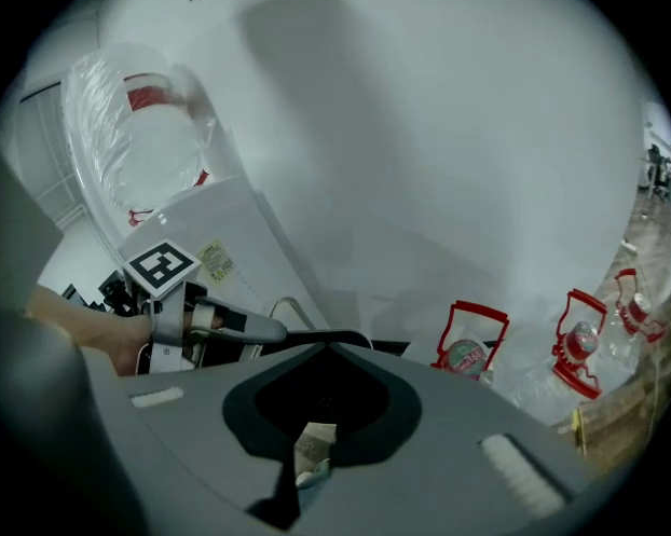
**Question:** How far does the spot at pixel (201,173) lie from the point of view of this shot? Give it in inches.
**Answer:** 10.6 in

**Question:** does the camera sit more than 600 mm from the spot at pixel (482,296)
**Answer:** no

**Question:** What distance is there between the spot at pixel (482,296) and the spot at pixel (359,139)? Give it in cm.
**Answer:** 46.1 cm

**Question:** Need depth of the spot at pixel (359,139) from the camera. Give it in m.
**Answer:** 0.224 m

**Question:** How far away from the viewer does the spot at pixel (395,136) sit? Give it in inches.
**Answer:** 8.1 in

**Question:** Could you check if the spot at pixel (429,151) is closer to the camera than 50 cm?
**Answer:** yes

